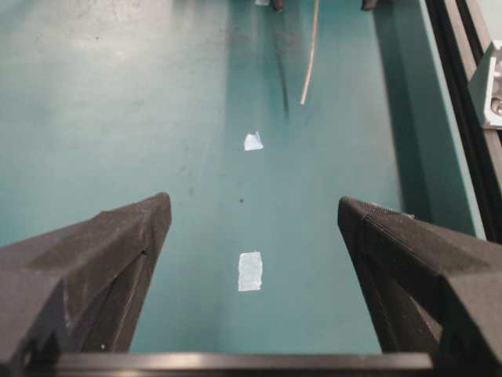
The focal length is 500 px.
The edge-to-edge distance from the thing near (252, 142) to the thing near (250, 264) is 5.8 cm.
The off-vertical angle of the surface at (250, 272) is 89 deg.
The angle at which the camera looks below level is 55 deg.
